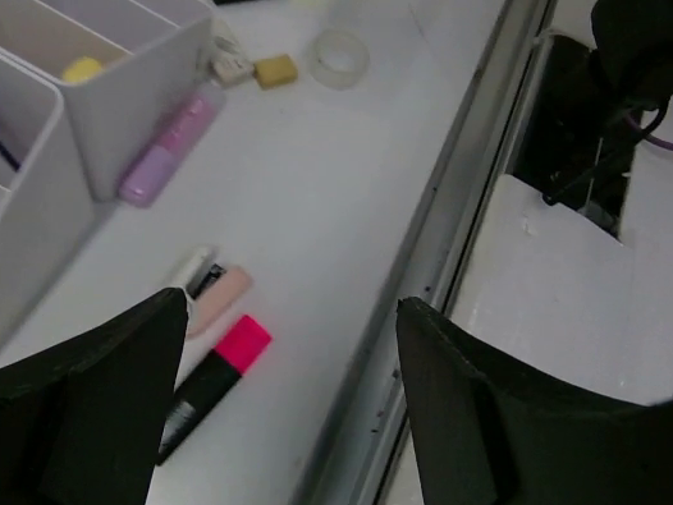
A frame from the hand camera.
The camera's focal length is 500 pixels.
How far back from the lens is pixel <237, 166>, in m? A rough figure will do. That's 0.39 m.
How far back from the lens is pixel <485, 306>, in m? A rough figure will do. That's 0.40 m.
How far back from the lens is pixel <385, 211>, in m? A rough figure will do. That's 0.41 m.
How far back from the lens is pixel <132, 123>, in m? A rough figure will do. That's 0.31 m.
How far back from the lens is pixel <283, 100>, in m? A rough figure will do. That's 0.42 m.
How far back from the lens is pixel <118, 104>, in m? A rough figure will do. That's 0.28 m.
